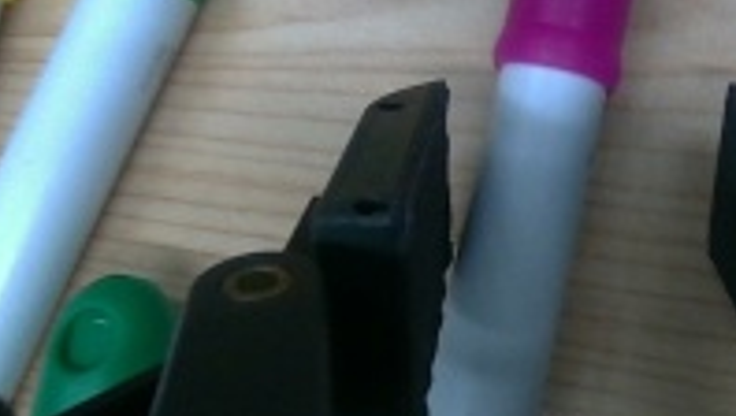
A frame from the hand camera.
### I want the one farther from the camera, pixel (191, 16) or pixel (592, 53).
pixel (191, 16)

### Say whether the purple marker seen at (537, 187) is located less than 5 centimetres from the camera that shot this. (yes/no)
no

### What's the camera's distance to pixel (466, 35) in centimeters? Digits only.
11.8

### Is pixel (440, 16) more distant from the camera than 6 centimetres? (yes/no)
yes

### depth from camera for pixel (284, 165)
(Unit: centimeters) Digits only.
12.5

